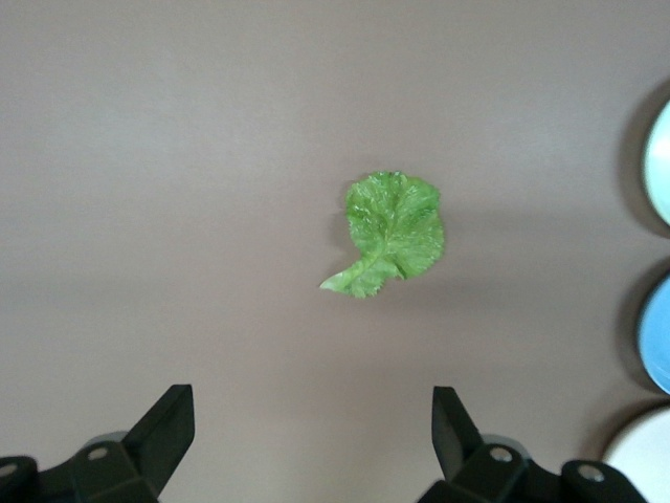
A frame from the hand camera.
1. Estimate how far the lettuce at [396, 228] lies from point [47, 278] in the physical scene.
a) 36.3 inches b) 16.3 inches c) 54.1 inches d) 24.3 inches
b)
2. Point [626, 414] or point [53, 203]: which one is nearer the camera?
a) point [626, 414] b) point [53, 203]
b)
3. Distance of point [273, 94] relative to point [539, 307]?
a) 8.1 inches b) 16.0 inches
b)
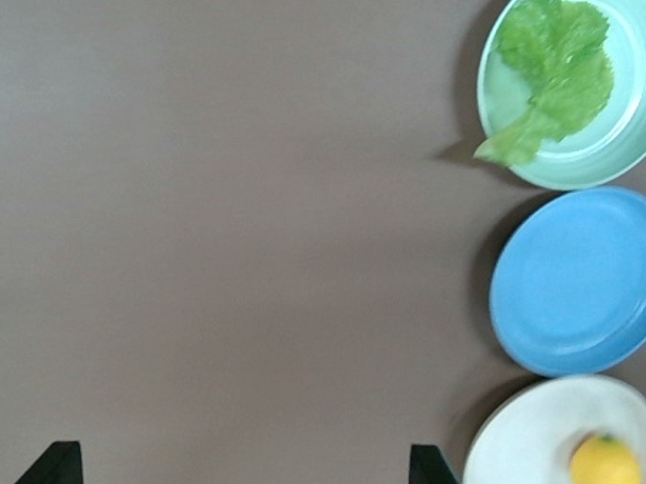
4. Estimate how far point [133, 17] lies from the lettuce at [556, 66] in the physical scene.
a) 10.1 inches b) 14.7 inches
b)
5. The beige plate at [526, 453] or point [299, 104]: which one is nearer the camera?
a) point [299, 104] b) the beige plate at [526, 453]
a)
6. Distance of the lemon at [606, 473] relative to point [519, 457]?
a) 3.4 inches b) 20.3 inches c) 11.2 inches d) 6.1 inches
a)
